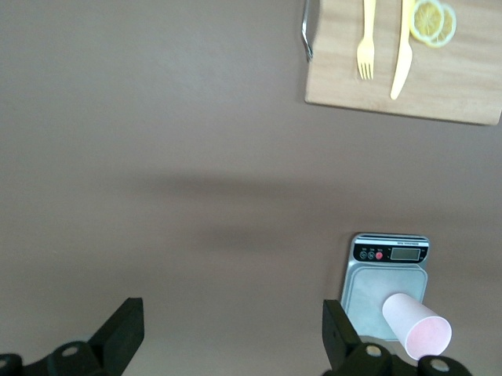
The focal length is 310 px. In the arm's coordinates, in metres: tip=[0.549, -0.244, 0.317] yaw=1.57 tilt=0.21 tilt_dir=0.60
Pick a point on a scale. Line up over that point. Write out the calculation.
Scale: at (386, 266)
Where the gripper would land: (221, 178)
Offset right in the picture: about 0.269 m
Offset up in the picture: about -0.160 m
Picture right, in the arm's axes = (cos(yaw), sin(yaw)) = (cos(1.57), sin(1.57)) = (0.001, 1.000)
Picture up, in the arm's axes = (-sin(yaw), cos(yaw)) = (-1.000, 0.001)
Move = offset right * picture right + offset up * picture up = 0.269 * (0.001, 1.000) + (-0.160) * (-1.000, 0.001) = (0.160, 0.269) m
New position = tip + move = (0.549, -0.244) + (0.160, 0.269) = (0.709, 0.025) m
Length of the move = sqrt(0.160^2 + 0.269^2) = 0.313 m
Lined up already (within 0.02 m)? 0.313 >= 0.02, so no
